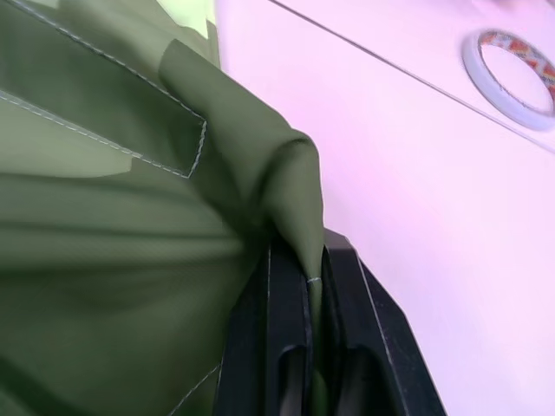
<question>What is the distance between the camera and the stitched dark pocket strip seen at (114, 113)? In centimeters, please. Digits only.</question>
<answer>9.3</answer>
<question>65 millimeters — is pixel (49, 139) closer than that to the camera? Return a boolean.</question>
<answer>false</answer>
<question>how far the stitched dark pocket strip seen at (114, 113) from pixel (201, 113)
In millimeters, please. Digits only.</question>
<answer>25</answer>
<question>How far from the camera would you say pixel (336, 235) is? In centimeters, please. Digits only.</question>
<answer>7.6</answer>
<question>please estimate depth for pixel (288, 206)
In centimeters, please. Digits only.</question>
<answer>7.3</answer>
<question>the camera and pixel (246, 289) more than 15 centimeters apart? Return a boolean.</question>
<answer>false</answer>
